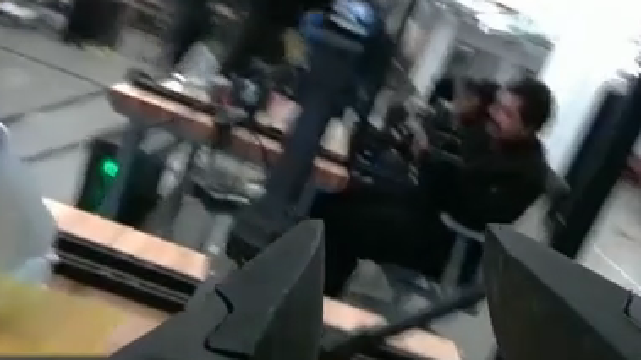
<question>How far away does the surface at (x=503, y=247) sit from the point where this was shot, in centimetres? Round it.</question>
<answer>About 9 centimetres</answer>
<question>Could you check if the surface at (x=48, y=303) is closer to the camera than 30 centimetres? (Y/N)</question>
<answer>N</answer>
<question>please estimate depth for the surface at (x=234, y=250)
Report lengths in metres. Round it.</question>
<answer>About 0.72 metres</answer>
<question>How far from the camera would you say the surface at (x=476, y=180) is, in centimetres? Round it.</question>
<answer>About 201 centimetres</answer>
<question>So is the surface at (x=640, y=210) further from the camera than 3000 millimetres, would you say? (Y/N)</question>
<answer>Y</answer>
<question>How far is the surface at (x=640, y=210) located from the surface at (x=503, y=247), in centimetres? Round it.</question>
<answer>About 515 centimetres</answer>
